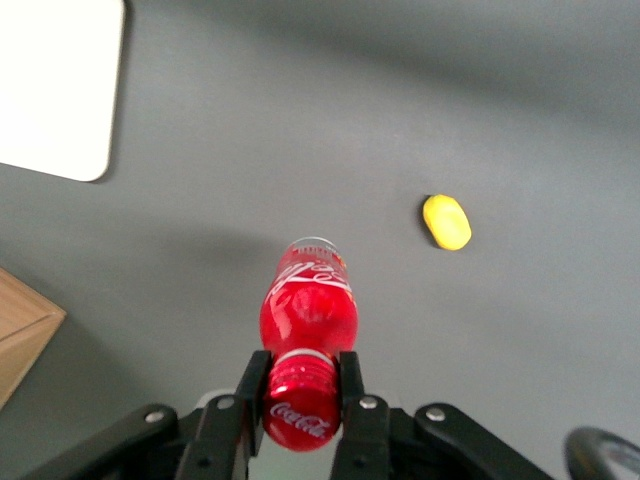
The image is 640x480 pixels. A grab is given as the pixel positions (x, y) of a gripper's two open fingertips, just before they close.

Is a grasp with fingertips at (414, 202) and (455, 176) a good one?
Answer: No

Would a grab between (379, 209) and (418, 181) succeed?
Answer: No

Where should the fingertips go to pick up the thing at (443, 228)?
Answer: [[420, 231], [464, 209]]

